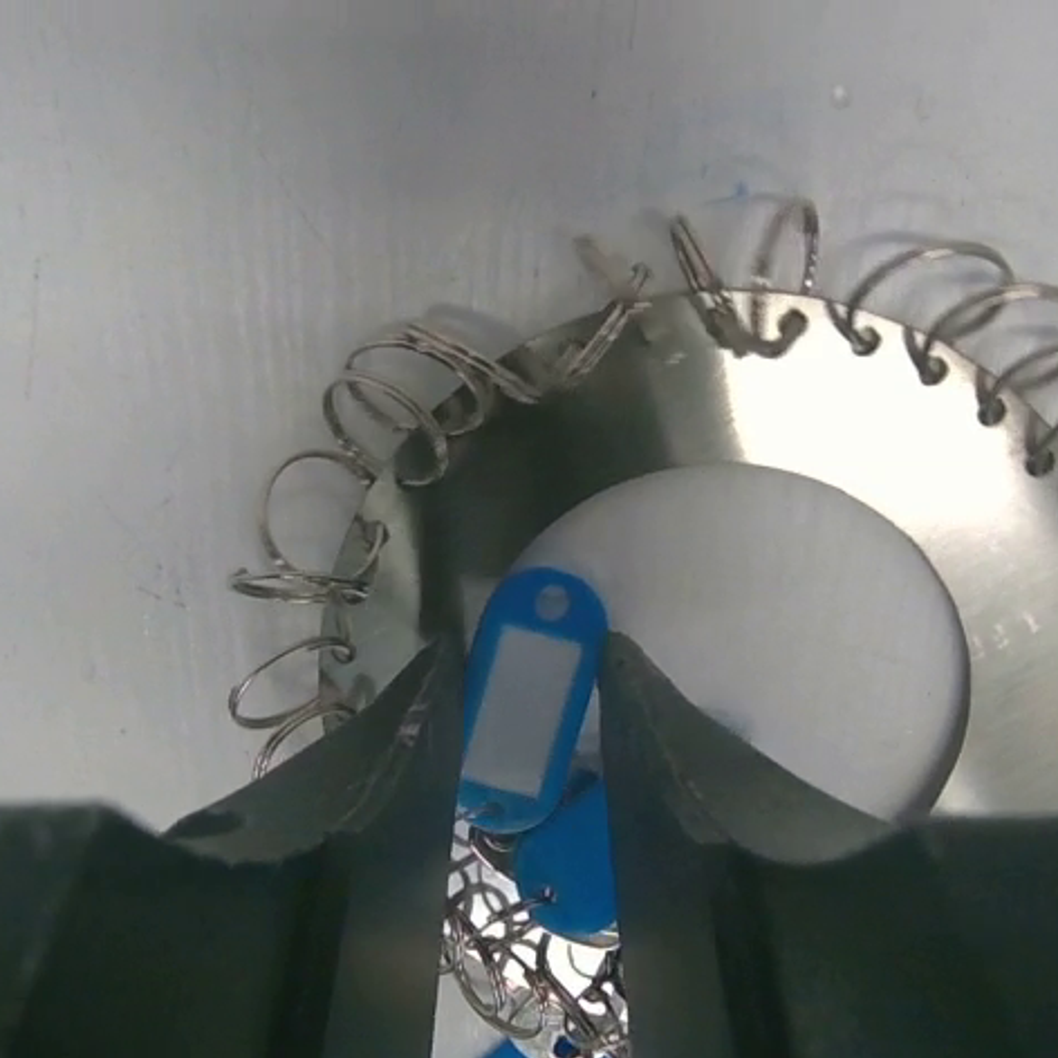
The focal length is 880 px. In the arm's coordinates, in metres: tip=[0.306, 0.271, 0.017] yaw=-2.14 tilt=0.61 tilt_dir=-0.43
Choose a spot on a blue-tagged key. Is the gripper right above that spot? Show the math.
Blue-tagged key: pixel (532, 666)
Where the gripper would land: (530, 653)
Gap right in the picture ≈ 0.002 m
Gap up in the picture ≈ 0.001 m
Picture right, in the arm's axes = (cos(yaw), sin(yaw)) = (cos(-2.14), sin(-2.14)) = (-0.539, -0.842)
Picture up, in the arm's axes = (-sin(yaw), cos(yaw)) = (0.842, -0.539)
Move = gap right × picture right + gap up × picture up = 0.002 × (-0.539, -0.842) + 0.001 × (0.842, -0.539) = (0.000, -0.002) m
New position = tip + move = (0.306, 0.271) + (0.000, -0.002) = (0.306, 0.269) m
Distance to move = √(0.000² + (-0.002)²) = 0.002 m
Lined up (within 0.02 m)? 0.002 < 0.02, so yes
